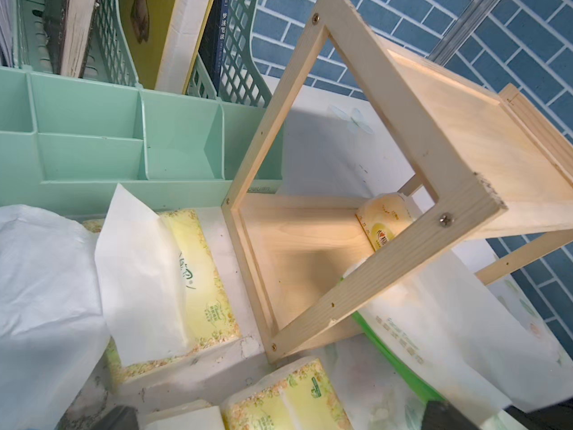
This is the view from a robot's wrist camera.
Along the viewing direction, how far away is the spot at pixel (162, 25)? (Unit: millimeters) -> Estimated at 336 millimeters.
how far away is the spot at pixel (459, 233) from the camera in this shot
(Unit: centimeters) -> 14.3 centimeters or so.
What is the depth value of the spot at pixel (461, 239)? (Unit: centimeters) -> 14.6 centimeters.
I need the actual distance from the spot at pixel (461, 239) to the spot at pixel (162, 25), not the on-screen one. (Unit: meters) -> Close to 0.353 meters.
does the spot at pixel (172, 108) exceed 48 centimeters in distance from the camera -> nope
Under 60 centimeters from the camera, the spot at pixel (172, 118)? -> yep
